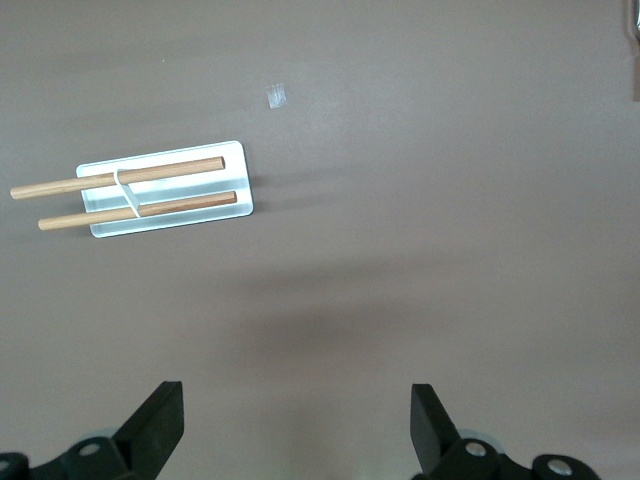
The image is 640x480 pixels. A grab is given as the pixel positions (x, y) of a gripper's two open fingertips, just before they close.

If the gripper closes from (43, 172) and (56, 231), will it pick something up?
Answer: No

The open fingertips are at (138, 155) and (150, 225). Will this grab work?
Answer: Yes

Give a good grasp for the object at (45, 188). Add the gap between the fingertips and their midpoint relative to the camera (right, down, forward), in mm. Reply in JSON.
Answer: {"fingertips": [[125, 160], [137, 220]], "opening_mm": 72, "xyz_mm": [-230, -64, 463]}

